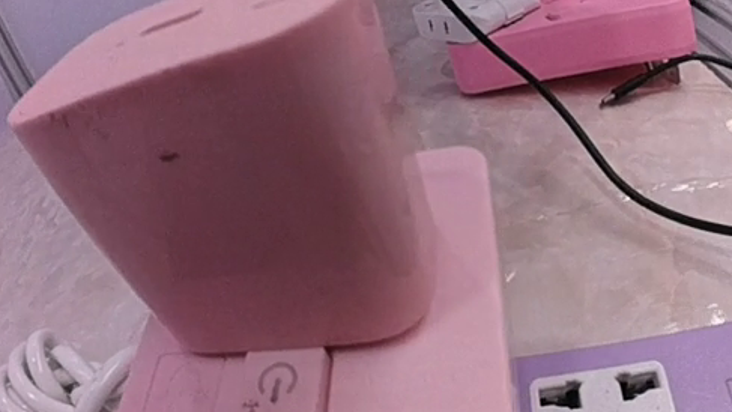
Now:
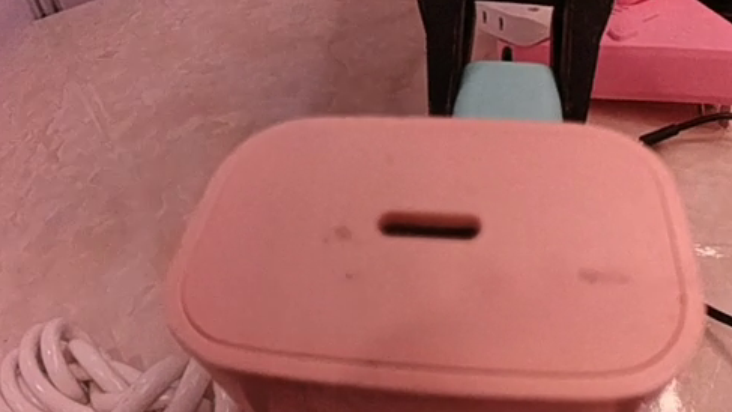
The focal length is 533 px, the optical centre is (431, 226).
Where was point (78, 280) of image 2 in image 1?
[81, 321]
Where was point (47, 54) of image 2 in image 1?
hidden
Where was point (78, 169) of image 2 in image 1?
[75, 229]
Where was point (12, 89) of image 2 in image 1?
[8, 176]
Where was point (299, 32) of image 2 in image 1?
hidden
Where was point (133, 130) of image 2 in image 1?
hidden
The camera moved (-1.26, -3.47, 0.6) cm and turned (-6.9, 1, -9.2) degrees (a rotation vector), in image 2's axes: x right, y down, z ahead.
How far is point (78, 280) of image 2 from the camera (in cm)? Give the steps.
Match in image 1: (81, 321)
Lens distortion: too large to triangulate
Estimated depth ≈ 21.9 cm
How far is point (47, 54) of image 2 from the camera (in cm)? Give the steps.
Match in image 1: hidden, so can't triangulate
Estimated depth ≈ 42.4 cm
